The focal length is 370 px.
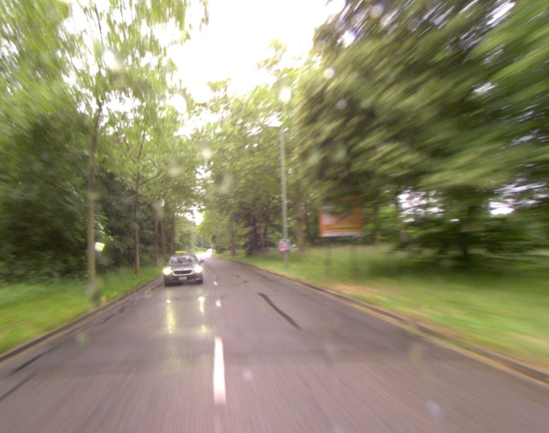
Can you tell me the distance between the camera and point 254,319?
8.96 metres

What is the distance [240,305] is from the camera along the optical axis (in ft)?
36.9

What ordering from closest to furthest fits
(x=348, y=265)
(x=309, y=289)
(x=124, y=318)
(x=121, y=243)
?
(x=124, y=318) → (x=309, y=289) → (x=348, y=265) → (x=121, y=243)

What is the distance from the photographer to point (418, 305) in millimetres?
9525

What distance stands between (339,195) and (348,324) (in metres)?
5.34

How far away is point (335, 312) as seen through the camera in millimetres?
9932

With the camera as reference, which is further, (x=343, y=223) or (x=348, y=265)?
(x=348, y=265)

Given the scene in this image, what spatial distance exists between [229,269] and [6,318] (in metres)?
26.9

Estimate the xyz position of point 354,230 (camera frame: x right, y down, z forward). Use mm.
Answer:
(2898, 618, 14927)

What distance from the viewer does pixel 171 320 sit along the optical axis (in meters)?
8.75

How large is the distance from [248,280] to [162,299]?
331 inches

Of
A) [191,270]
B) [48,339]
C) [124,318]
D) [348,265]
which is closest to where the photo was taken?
[48,339]

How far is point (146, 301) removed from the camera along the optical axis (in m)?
12.3

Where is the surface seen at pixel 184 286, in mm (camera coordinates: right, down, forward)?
(-4422, 3385, 17417)

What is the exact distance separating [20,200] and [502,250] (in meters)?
16.4

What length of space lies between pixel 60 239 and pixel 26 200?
3662 millimetres

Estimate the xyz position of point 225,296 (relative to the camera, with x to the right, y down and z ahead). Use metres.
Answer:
(-1.91, 3.02, 13.64)

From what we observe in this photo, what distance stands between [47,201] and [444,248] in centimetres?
1437

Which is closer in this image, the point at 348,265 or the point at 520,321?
the point at 520,321

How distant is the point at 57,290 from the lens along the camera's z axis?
40.2 feet

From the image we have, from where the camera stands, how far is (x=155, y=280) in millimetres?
21102

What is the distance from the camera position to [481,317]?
7.66m
